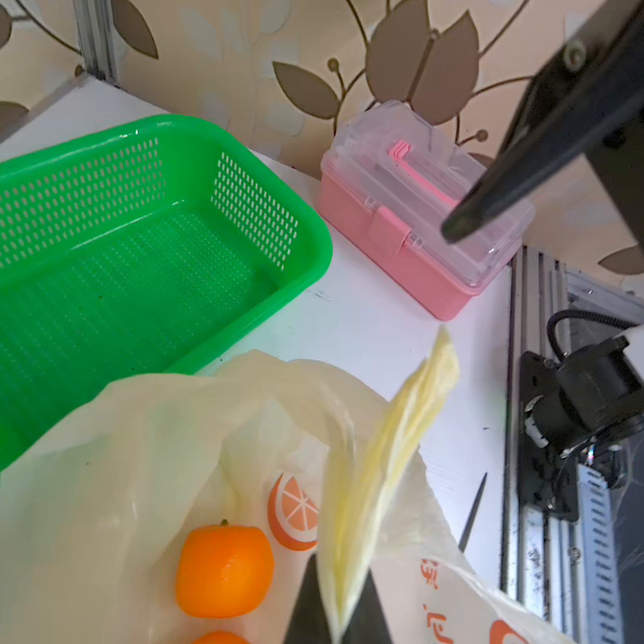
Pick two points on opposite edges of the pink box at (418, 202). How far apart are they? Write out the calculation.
Actual size ≈ 17.5 cm
Opposite edges: (371, 258), (462, 151)
Size in the image = √((462 − 371)² + (258 − 151)²) = 140 px
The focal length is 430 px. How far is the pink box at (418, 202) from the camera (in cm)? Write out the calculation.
Distance from the camera = focal length × actual size ÷ size in the image = 430 × 17.5 ÷ 140 = 53.8 cm
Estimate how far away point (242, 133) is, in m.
0.720
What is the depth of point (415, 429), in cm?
9.8
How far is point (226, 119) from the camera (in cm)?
71.0
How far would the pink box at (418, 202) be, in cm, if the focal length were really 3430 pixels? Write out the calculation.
Distance from the camera = focal length × actual size ÷ size in the image = 3430 × 17.5 ÷ 140 = 428.8 cm
